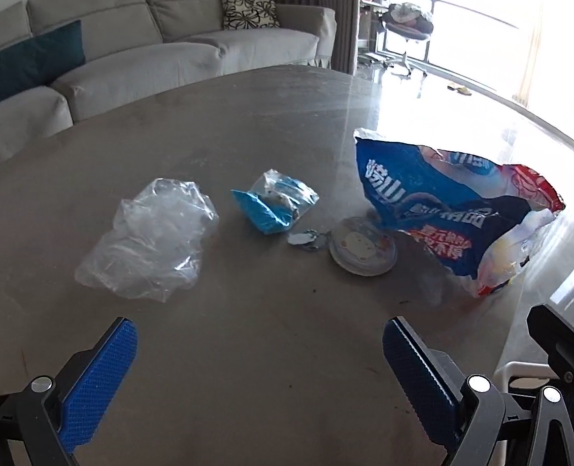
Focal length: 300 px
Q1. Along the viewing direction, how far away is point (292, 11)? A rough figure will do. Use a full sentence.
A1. Seen from the camera, point (292, 11) lies at a depth of 1663 mm.

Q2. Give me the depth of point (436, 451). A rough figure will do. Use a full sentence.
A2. Point (436, 451) lies at roughly 128 mm from the camera.

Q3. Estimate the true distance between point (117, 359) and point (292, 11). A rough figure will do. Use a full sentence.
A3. Going straight from point (117, 359) to point (292, 11) covers 2215 mm.

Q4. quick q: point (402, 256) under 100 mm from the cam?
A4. No

